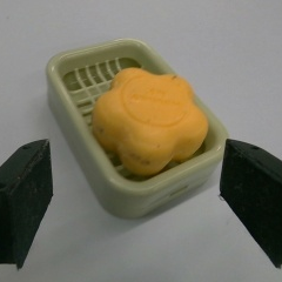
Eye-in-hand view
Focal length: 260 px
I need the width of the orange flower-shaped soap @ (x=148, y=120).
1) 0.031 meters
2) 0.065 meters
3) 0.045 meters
2) 0.065 meters
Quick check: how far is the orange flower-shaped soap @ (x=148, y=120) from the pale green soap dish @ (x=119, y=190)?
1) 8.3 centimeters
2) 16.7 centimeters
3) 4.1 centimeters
3) 4.1 centimeters
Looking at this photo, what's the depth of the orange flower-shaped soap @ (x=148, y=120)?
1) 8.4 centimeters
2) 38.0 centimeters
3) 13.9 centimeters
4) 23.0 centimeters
3) 13.9 centimeters
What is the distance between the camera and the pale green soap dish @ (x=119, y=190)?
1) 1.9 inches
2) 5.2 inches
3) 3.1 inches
2) 5.2 inches
